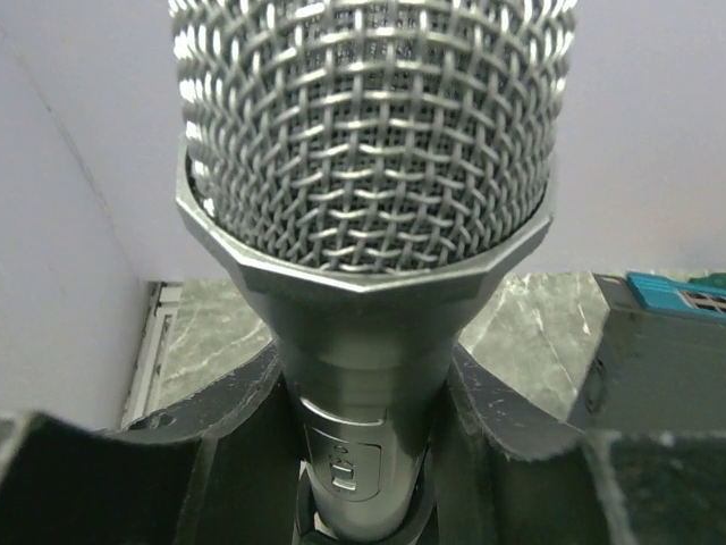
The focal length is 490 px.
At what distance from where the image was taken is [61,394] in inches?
17.47

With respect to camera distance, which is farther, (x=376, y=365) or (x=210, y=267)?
(x=210, y=267)

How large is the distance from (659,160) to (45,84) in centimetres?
59.7

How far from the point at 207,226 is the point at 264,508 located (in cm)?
4.9

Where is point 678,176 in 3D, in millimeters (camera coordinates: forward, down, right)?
(529, -109, 357)

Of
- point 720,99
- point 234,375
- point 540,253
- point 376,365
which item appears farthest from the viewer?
point 540,253

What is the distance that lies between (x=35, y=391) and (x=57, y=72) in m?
0.26

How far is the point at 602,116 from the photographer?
1.534ft

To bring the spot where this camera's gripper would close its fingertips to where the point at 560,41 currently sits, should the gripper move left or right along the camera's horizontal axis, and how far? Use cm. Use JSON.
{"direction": "right", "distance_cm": 2.1}

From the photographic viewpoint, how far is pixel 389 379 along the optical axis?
0.09 meters

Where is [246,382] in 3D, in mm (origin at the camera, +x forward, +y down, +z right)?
(97, 21, -22)

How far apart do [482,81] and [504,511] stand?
0.161 ft

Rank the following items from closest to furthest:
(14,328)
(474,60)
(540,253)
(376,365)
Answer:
(474,60) → (376,365) → (14,328) → (540,253)

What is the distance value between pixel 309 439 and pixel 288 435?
0.033 feet

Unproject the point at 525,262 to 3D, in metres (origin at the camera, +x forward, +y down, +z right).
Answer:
(0.638, -0.013, 0.217)

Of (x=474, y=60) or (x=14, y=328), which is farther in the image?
(x=14, y=328)

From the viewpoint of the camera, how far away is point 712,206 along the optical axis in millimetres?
566

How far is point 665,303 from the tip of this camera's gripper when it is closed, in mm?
207

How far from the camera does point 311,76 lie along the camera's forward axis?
0.178 ft

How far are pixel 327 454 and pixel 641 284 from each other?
0.821 ft

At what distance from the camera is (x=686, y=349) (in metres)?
0.27

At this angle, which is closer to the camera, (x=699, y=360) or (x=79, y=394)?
(x=699, y=360)

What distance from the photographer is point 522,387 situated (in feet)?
1.80

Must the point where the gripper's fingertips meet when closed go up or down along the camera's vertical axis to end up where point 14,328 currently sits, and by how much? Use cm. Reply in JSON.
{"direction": "down", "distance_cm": 2.4}

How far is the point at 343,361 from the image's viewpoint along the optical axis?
0.263ft

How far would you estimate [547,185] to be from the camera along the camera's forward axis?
0.07 meters

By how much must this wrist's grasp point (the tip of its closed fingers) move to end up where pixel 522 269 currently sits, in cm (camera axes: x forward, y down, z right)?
(49.6, -2.2, 21.1)
